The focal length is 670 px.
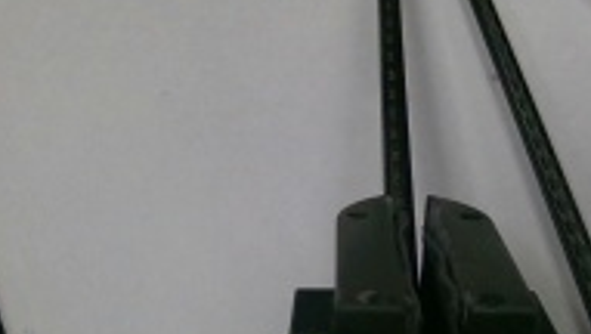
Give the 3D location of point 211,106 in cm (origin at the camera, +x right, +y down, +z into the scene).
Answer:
(-1.9, -1.4, 15.9)

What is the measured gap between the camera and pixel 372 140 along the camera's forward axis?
148 millimetres

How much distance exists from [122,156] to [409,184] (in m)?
0.07

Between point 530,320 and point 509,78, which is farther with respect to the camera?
point 509,78

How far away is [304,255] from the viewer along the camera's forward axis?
0.458ft

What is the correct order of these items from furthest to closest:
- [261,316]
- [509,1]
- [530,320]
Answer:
1. [509,1]
2. [261,316]
3. [530,320]

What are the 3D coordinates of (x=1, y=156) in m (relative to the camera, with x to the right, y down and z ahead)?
(-0.069, -0.002, 0.163)

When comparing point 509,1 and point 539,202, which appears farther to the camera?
point 509,1

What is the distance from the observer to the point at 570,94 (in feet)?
0.48

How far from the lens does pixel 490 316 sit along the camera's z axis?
0.07m

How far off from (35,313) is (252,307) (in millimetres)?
47

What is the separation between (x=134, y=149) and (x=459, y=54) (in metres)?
0.08

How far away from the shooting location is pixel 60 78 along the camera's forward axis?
16.9 centimetres

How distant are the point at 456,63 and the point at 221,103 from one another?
0.06 meters

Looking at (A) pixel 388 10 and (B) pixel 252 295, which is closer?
(B) pixel 252 295

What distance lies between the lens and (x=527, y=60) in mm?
150

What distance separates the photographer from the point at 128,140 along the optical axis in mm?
158

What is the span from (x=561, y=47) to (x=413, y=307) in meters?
0.10

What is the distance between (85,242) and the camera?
14.9cm

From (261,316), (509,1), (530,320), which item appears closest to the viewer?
(530,320)

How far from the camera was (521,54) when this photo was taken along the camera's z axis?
0.15 m

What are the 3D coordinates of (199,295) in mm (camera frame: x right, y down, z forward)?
(-20, 27, 140)

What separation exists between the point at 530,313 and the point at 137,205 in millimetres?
101
